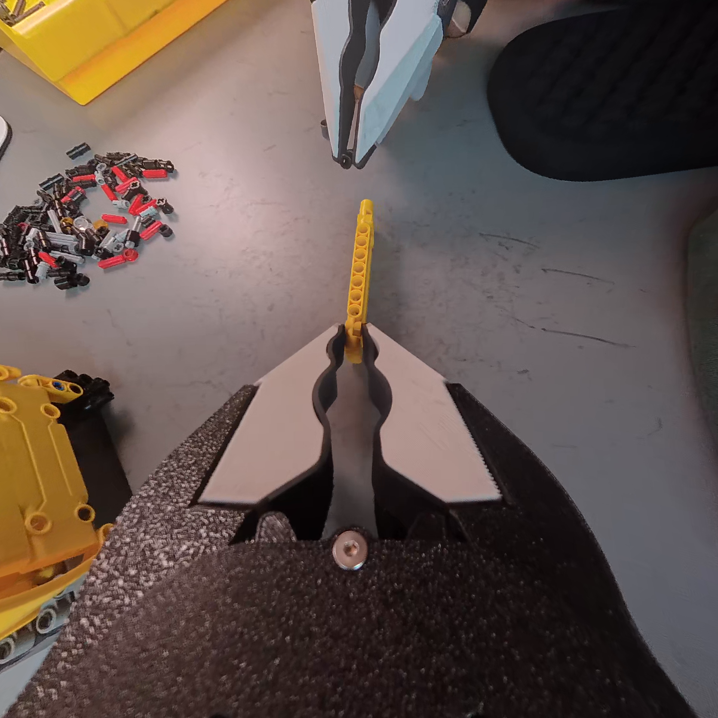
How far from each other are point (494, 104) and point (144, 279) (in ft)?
0.846

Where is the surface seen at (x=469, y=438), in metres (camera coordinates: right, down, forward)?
(0.028, 0.021, 0.078)

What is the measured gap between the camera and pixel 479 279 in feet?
0.570

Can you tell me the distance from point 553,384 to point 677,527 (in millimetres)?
75

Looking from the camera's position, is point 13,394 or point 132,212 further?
point 132,212

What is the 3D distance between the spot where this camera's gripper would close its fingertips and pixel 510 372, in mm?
82

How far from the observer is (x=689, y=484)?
5.31 inches

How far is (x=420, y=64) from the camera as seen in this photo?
0.141 meters

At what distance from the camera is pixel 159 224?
198 millimetres

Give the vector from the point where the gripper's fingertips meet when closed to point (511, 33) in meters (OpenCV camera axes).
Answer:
(0.118, -0.236, 0.079)

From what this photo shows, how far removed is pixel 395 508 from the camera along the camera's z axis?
74 millimetres

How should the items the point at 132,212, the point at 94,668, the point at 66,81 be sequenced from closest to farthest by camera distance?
1. the point at 94,668
2. the point at 132,212
3. the point at 66,81

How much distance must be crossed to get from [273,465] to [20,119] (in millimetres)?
382

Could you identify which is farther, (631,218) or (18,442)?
(631,218)

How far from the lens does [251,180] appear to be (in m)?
0.209

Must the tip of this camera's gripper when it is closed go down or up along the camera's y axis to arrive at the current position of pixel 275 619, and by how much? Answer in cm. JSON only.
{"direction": "down", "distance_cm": 5.3}

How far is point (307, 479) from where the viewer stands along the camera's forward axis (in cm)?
6.8

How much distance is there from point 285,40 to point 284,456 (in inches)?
13.49

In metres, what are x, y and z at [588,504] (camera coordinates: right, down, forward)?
(0.104, 0.066, 0.136)

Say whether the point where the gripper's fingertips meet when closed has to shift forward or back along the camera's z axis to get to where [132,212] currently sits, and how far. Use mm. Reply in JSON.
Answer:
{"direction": "forward", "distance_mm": 51}

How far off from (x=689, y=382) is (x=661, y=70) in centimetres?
19.0

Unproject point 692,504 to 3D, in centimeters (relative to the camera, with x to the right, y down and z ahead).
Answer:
(14.6, 6.4, 13.2)

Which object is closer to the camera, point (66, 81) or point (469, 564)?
point (469, 564)

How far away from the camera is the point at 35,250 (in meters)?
0.200

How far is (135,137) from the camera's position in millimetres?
230

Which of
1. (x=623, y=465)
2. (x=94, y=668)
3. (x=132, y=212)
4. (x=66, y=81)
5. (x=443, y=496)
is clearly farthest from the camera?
(x=66, y=81)

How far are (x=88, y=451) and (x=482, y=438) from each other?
0.577 ft
